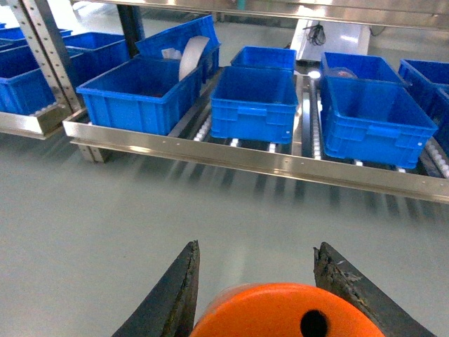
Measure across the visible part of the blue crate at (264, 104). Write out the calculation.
Actual size: about 30.6 cm
Opposite edges: (211, 101), (296, 107)
Size in the image = sqrt((296 - 211)^2 + (107 - 101)^2) = 85 px
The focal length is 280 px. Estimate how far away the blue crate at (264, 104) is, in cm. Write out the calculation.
Distance = focal length * actual size / size in the image = 280 * 30.6 / 85 = 100.8 cm
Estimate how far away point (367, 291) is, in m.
0.071
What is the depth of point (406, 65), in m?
1.510
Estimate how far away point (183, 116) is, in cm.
121.5
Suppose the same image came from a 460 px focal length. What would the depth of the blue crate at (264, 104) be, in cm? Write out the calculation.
Distance = focal length * actual size / size in the image = 460 * 30.6 / 85 = 165.6 cm
